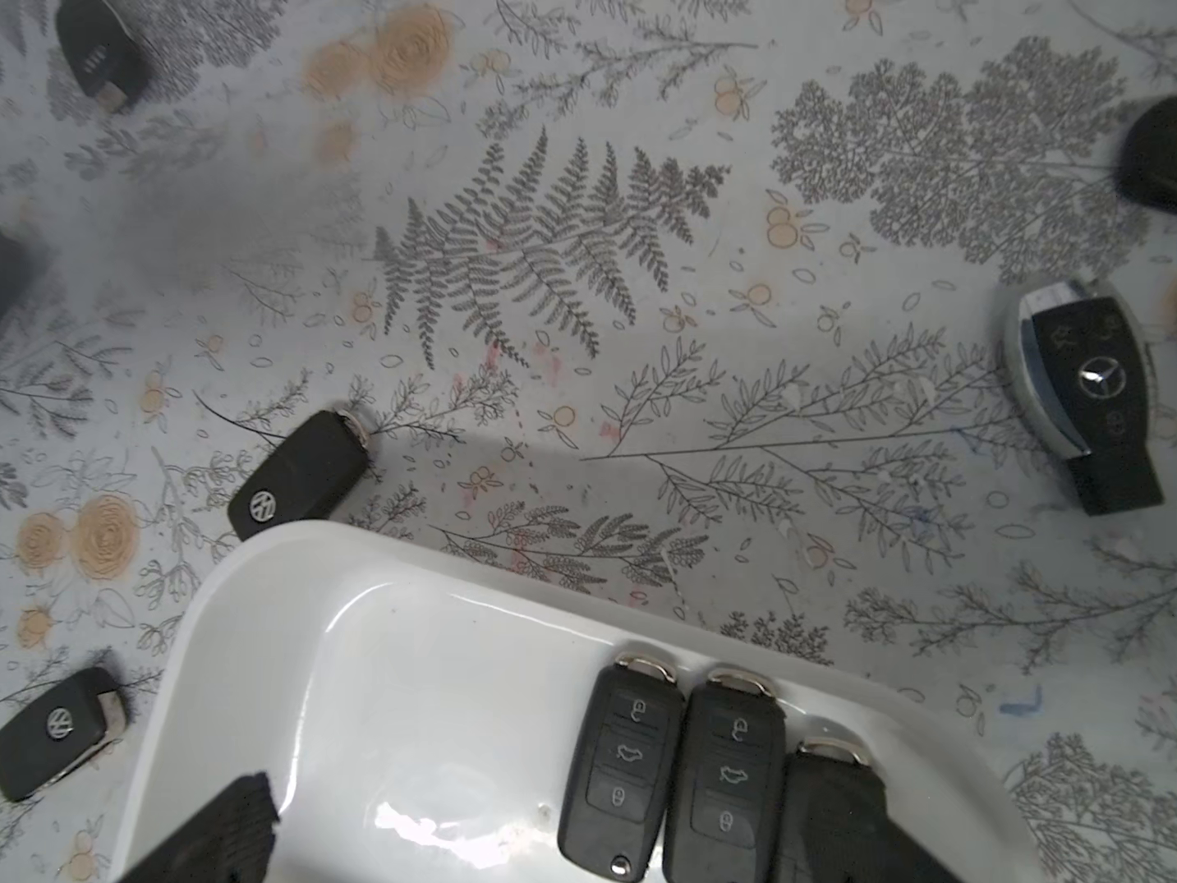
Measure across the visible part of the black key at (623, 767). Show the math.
Real span ≈ 3.3 cm
Edges: (574, 755), (670, 779)
Span in the image = √((670 − 574)² + (779 − 755)²) = 99 px
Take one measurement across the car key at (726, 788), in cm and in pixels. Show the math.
Real span ≈ 3.3 cm
Edges: (673, 780), (779, 797)
Span in the image = √((779 − 673)² + (797 − 780)²) = 107 px
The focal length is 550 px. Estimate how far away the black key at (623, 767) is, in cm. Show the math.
Depth = focal length × real span / span in the image = 550 × 3.3 / 99 = 18.3 cm
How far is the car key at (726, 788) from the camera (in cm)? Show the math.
Depth = focal length × real span / span in the image = 550 × 3.3 / 107 = 17.0 cm
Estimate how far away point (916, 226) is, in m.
0.21
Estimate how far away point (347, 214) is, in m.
0.26
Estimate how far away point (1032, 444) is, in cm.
19.2
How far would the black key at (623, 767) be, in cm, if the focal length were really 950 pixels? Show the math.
Depth = focal length × real span / span in the image = 950 × 3.3 / 99 = 31.7 cm
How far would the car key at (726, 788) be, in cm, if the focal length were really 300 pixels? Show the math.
Depth = focal length × real span / span in the image = 300 × 3.3 / 107 = 9.3 cm
